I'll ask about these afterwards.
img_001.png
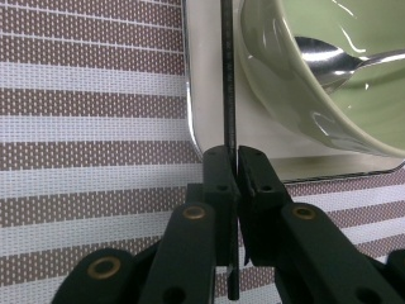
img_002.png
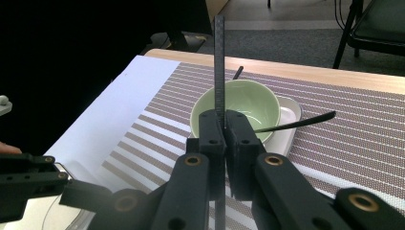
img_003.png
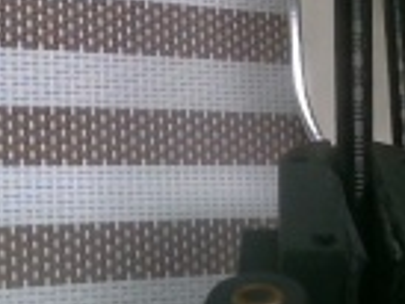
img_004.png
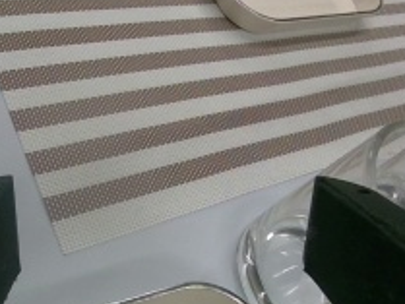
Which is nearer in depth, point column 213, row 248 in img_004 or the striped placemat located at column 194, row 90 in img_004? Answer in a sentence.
Point column 213, row 248 in img_004 sits closer.
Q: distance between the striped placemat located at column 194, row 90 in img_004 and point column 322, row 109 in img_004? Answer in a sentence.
I'd say 9.1 centimeters.
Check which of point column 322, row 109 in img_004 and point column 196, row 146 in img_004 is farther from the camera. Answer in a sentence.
I'd go with point column 322, row 109 in img_004.
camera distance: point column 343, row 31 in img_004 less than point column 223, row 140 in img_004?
No.
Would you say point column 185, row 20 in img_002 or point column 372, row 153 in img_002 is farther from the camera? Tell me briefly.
Looks like point column 185, row 20 in img_002.
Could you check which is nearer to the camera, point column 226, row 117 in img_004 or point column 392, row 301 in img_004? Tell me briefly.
Should be point column 392, row 301 in img_004.
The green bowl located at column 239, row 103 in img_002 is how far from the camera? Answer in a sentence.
It's 32.5 centimeters away.
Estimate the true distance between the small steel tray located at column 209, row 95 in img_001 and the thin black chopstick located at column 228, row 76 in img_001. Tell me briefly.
Approximately 4.5 centimeters.
